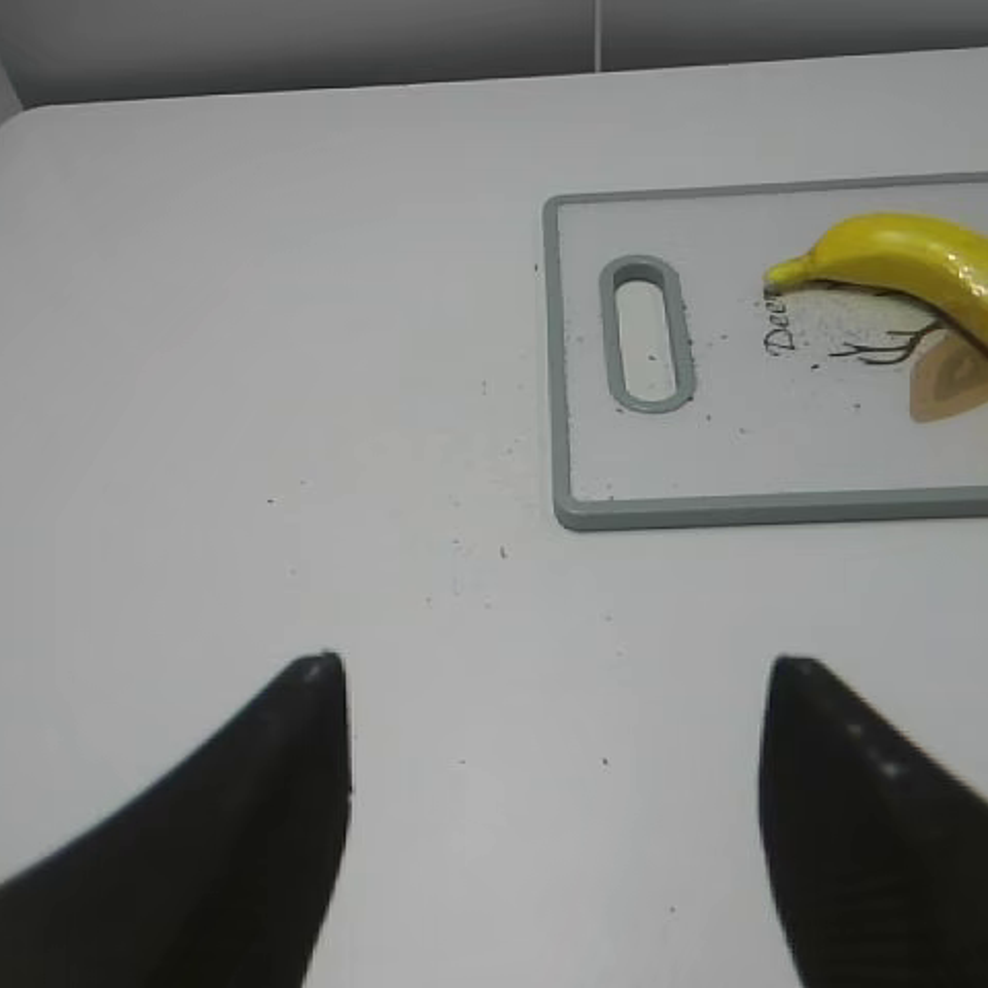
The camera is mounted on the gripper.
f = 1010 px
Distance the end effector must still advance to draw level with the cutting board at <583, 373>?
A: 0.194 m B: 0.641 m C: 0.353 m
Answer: C
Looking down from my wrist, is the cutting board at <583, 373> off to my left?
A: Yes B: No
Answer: B
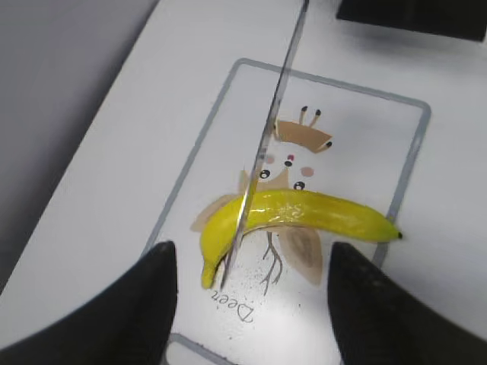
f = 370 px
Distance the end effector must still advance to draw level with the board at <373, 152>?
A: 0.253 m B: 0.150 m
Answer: A
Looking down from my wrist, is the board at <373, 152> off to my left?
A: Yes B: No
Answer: B
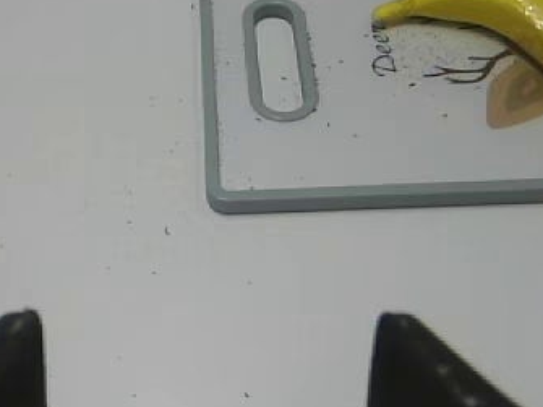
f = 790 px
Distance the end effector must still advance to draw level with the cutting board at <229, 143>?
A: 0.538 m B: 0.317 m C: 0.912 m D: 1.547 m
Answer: B
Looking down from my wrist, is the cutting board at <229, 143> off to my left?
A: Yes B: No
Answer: B
